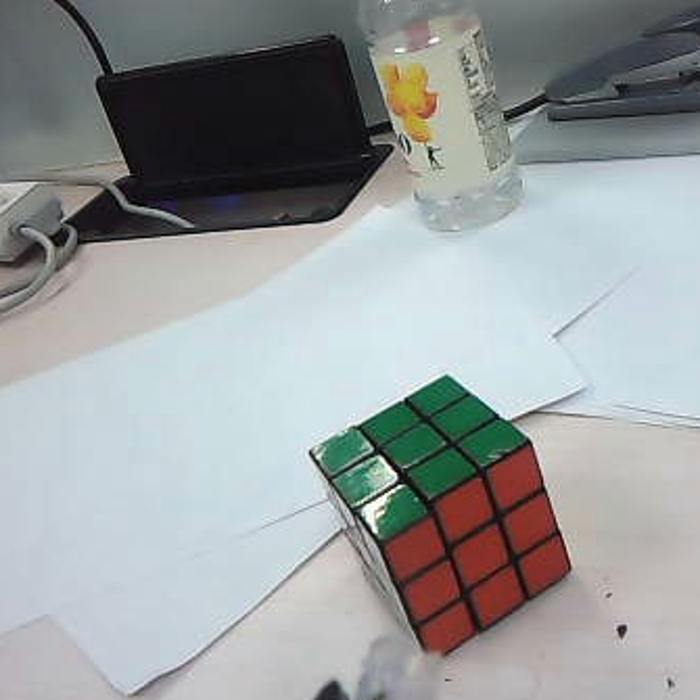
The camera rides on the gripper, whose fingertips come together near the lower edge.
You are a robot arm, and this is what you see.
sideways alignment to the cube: right 0.4 centimetres
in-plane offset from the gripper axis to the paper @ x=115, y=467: left 15.1 centimetres, then down 21.1 centimetres
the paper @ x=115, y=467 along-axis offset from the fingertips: 28.5 centimetres
